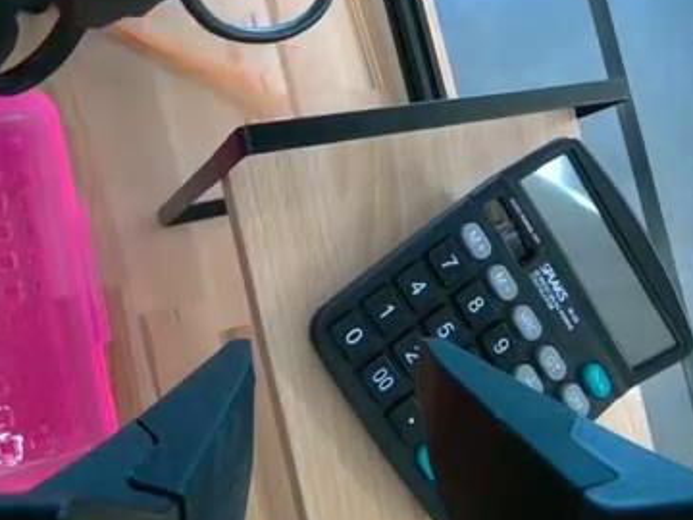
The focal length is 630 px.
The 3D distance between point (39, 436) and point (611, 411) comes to 11.8in.
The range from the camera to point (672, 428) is 67.2in.
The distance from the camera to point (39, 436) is 13.2in.
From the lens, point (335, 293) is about 10.5in away.
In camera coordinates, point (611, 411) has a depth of 12.3in.
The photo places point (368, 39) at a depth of 18.2in.
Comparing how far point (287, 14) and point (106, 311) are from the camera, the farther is point (287, 14).
